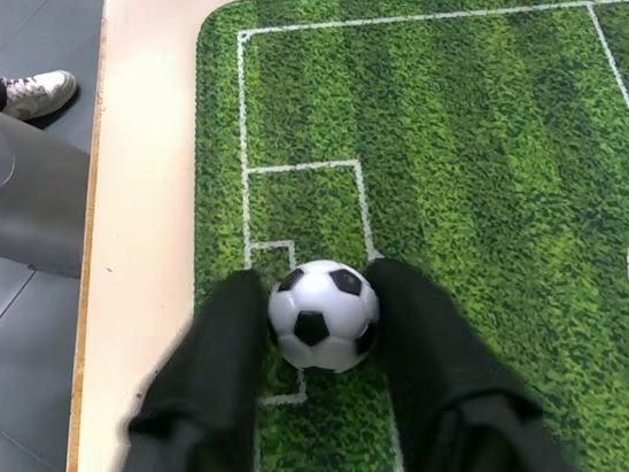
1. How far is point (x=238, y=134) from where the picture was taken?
Somewhere near 0.123 metres.
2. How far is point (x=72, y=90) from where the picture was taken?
Somewhere near 0.865 metres.
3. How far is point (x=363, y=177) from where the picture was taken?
Somewhere near 0.118 metres.
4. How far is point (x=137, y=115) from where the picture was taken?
Somewhere near 0.127 metres.
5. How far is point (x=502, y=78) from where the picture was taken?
Somewhere near 0.127 metres.
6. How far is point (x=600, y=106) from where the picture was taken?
Somewhere near 0.123 metres.
